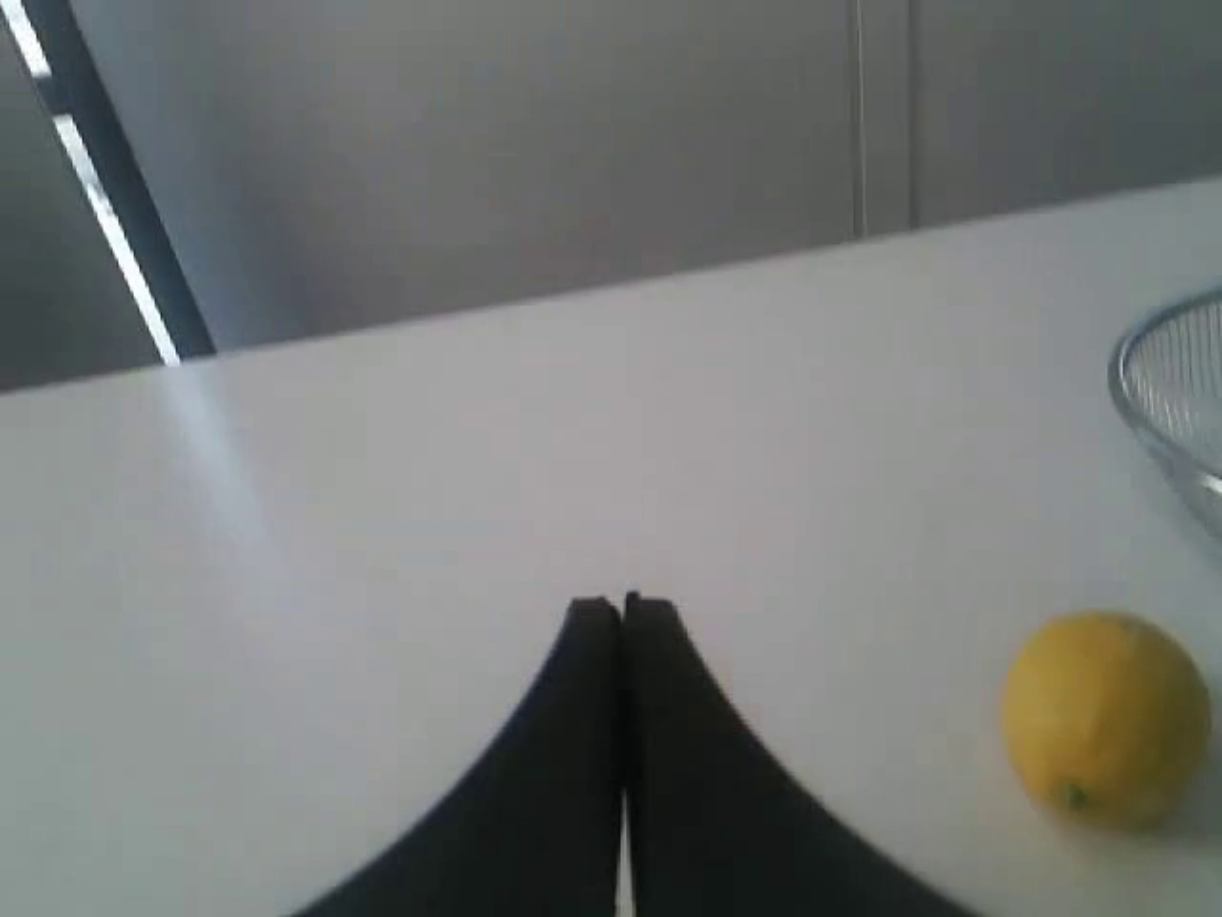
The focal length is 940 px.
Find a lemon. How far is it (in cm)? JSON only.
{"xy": [1108, 717], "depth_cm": 26.2}
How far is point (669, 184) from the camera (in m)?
0.98
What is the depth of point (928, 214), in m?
1.00
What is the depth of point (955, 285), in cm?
64.6
